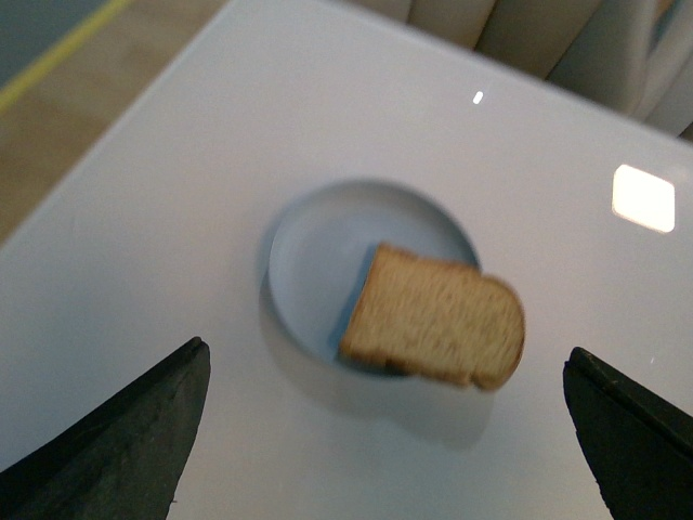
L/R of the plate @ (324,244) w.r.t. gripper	left
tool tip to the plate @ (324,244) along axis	29.3 centimetres
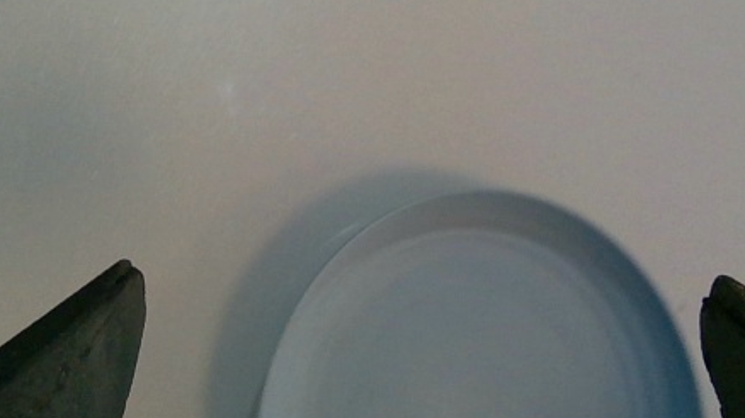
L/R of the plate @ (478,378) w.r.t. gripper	right
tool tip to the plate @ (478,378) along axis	13.0 centimetres
